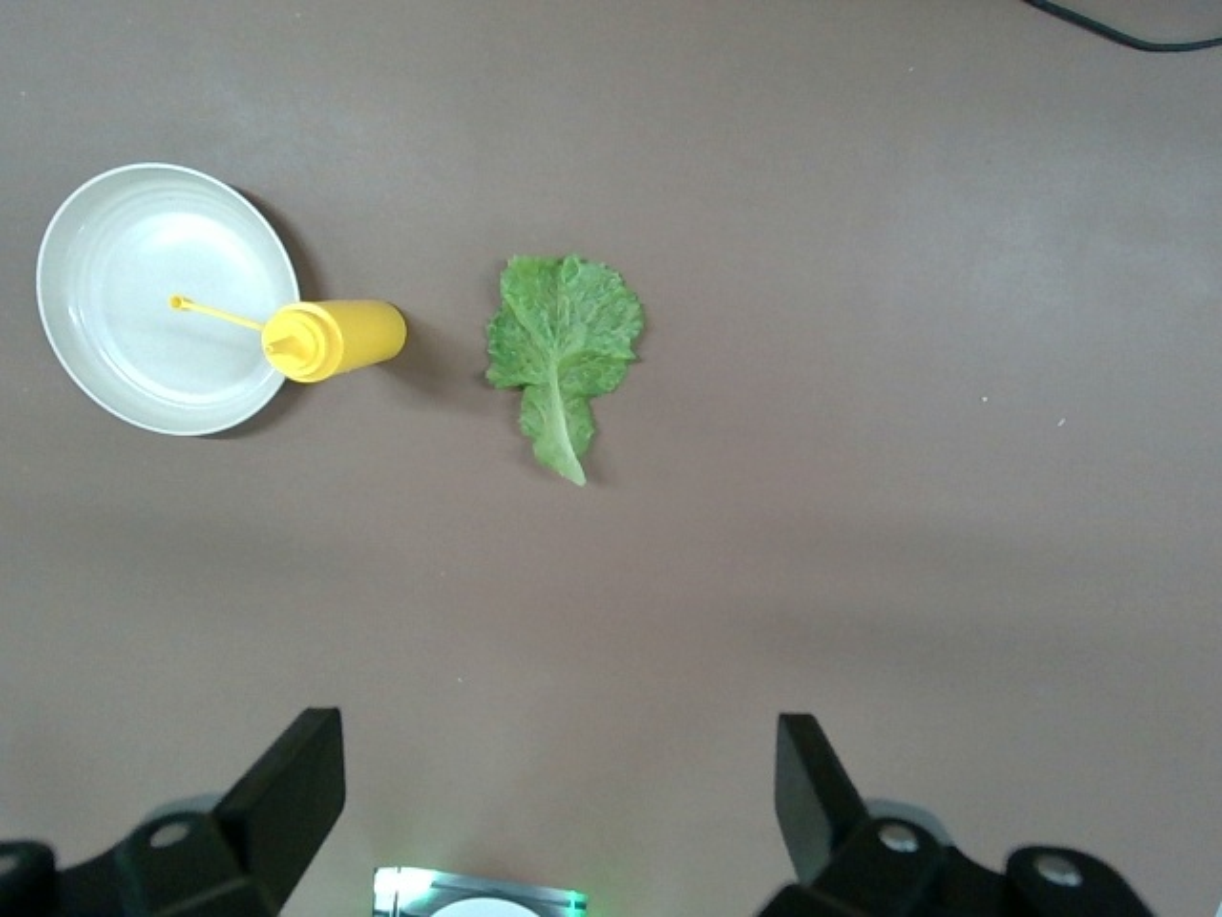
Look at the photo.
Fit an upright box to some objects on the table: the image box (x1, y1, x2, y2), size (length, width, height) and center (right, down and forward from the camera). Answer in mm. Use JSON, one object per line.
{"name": "green lettuce leaf", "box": [487, 254, 643, 485], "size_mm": [157, 109, 27], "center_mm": [-43, -74, 564]}

